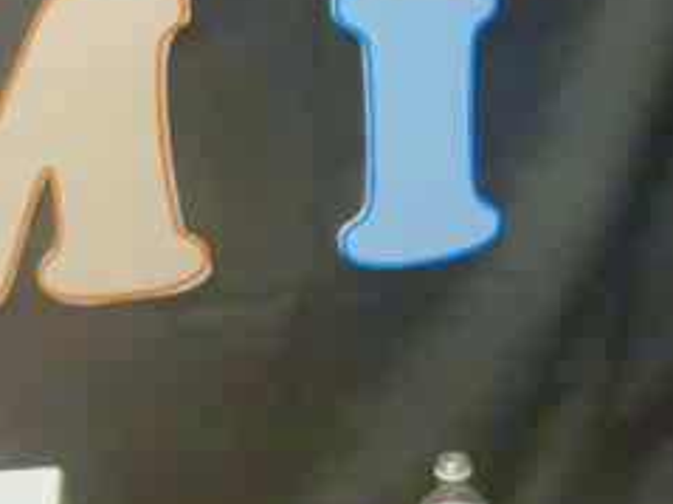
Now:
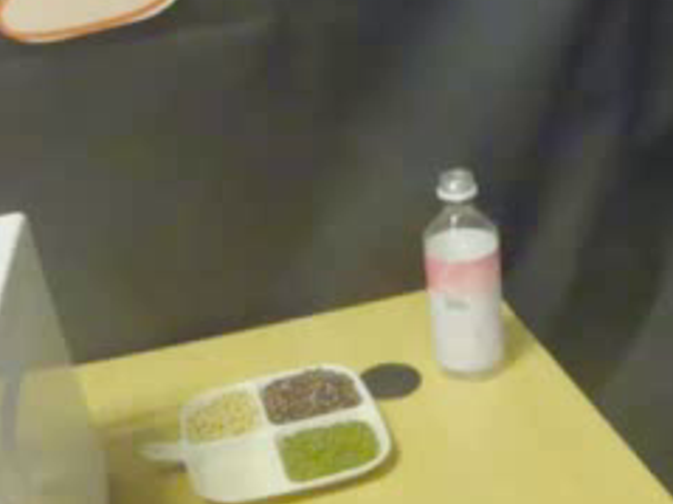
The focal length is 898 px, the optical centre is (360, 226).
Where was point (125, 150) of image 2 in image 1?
[146, 408]
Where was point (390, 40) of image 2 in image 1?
[395, 327]
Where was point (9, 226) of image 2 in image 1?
[49, 482]
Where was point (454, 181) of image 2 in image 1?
[451, 463]
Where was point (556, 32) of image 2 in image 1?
[546, 318]
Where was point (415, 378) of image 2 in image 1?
out of view
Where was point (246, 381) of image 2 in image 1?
out of view
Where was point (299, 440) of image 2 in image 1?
out of view
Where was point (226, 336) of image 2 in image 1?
out of view
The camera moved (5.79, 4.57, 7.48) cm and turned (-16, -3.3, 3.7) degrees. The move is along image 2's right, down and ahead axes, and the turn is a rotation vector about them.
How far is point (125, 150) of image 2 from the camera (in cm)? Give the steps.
Same point in image 1: (146, 408)
Lens distortion: too large to triangulate
Estimated depth: about 75.4 cm
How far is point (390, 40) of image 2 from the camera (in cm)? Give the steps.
Same point in image 1: (395, 327)
Lens distortion: too large to triangulate
Estimated depth: about 78.0 cm
